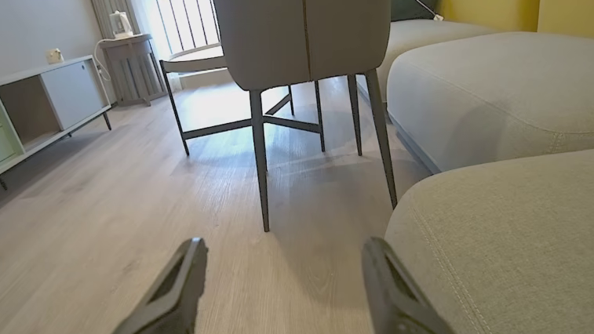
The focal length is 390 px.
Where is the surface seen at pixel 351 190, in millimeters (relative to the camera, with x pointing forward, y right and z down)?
(1303, 180, 82)

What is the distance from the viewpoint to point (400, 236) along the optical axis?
1.671 feet

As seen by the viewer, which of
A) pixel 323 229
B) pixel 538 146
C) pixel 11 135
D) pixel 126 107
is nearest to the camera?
pixel 538 146

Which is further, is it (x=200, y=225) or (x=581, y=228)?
(x=200, y=225)

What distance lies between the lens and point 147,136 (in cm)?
248.1

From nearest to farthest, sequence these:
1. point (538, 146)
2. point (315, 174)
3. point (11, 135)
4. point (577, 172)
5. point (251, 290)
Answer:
point (577, 172) → point (538, 146) → point (251, 290) → point (315, 174) → point (11, 135)

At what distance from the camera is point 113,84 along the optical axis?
3493 millimetres

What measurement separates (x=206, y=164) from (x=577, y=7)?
5.256 feet

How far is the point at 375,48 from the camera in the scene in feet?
3.31

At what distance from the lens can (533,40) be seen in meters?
1.20

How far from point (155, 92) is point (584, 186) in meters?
3.75

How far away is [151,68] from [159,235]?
8.994 ft

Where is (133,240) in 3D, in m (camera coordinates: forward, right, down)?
(1.246, -0.545, 0.244)

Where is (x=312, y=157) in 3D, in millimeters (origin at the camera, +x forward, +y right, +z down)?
(1627, 64, -36)

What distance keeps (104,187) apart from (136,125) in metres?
1.17

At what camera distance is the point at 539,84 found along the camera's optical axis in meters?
0.83

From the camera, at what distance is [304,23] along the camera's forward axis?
93.4 centimetres

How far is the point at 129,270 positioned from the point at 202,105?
6.915ft

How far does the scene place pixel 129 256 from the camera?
115.4 centimetres

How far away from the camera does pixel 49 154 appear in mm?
2474

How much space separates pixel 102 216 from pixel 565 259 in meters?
1.50

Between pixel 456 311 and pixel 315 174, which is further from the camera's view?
pixel 315 174

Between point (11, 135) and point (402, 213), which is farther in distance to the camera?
point (11, 135)
